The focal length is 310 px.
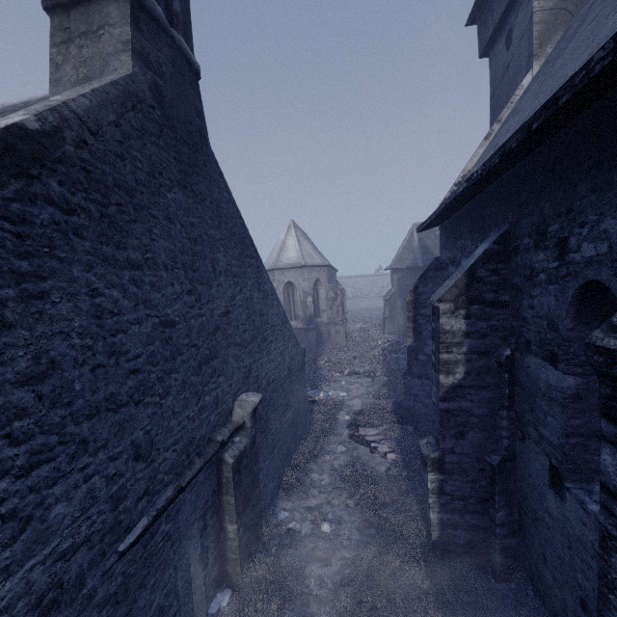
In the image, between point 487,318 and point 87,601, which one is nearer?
point 87,601

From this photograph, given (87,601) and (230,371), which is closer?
(87,601)

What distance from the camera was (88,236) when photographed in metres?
3.05

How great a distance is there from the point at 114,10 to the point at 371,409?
1277 cm

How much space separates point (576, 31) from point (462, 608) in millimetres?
10529

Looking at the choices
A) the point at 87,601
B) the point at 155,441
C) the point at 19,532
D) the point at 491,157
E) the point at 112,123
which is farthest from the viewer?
the point at 491,157

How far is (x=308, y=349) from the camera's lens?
85.7 ft

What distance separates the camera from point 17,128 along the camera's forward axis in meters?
2.51

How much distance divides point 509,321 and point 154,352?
564cm

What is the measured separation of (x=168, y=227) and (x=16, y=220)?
2.16 meters

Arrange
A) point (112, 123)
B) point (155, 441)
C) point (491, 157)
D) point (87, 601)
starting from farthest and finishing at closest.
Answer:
point (491, 157), point (155, 441), point (112, 123), point (87, 601)

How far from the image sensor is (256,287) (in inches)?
303

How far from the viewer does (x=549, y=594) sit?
4590 millimetres

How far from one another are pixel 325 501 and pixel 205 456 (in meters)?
4.43

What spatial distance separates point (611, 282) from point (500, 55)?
1171cm

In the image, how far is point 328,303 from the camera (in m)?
28.3

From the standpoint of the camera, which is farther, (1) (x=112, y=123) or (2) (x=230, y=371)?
(2) (x=230, y=371)

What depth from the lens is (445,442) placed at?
5.64m

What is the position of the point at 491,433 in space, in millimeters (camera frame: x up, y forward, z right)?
(-2224, 5496, 3255)

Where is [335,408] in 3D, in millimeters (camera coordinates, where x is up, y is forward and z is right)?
(-4414, 13648, 1216)

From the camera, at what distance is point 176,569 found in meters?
4.18

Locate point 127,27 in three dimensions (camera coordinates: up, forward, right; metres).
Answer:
(3.71, 4.08, -2.39)

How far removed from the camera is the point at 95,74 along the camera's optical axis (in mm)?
4164
